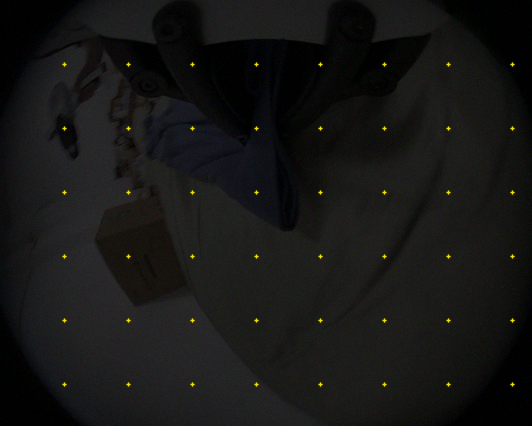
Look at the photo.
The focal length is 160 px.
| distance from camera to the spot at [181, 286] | 1027 millimeters |
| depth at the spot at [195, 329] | 740 millimeters |
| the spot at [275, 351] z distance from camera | 202 millimeters |
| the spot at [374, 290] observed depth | 74 millimeters |
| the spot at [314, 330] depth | 119 millimeters |
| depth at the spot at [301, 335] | 135 millimeters |
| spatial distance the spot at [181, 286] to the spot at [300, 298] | 1244 millimeters |
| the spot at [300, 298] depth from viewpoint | 124 millimeters |
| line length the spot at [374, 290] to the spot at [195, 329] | 1076 millimeters |
